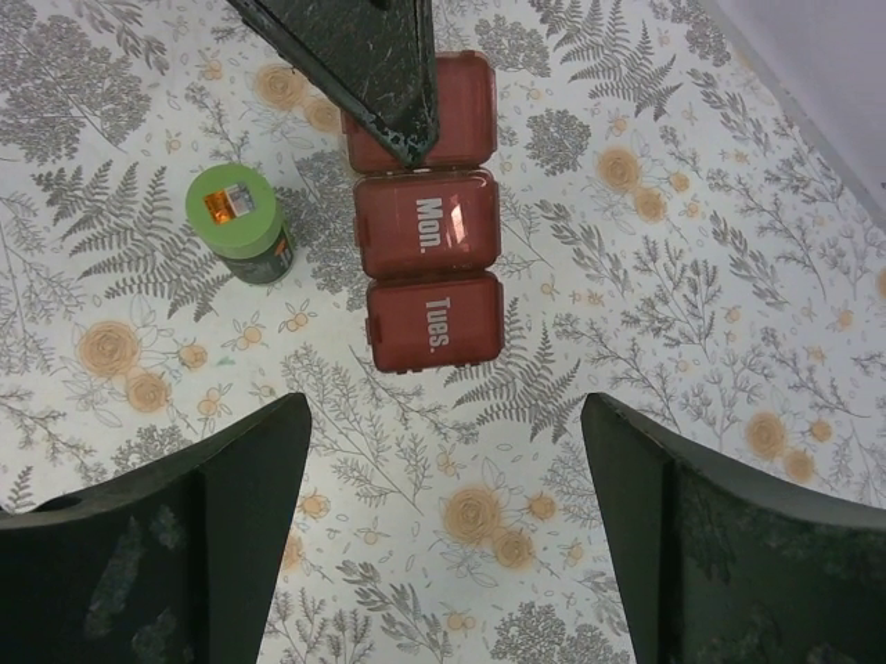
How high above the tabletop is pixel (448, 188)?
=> 27.8 cm
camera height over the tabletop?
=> 41.6 cm
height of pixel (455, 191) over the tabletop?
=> 27.8 cm
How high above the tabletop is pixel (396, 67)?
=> 29.5 cm
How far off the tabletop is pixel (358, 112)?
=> 29.1 cm
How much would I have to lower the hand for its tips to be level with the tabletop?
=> 26.8 cm
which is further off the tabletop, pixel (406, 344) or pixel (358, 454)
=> Pixel (406, 344)
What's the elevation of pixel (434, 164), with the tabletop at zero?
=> 27.9 cm
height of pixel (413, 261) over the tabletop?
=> 26.9 cm
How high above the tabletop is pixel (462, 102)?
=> 28.6 cm
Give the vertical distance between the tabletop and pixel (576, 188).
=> 0.0 cm
